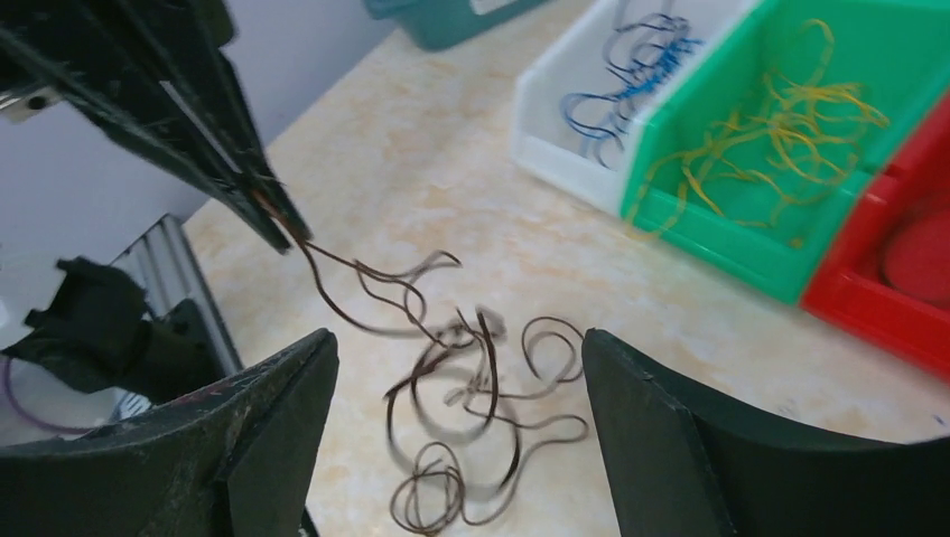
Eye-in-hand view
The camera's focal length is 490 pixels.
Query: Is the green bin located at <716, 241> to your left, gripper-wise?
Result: no
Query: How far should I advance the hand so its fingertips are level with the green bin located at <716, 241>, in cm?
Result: Something like 12 centimeters.
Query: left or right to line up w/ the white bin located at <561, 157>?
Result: Right for the white bin located at <561, 157>.
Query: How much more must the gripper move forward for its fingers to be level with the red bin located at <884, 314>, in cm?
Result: About 5 centimeters, forward only.
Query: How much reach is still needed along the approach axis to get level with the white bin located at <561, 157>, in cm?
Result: 22 centimeters.
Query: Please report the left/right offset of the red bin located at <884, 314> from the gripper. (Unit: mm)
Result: 200 millimeters to the right, roughly.
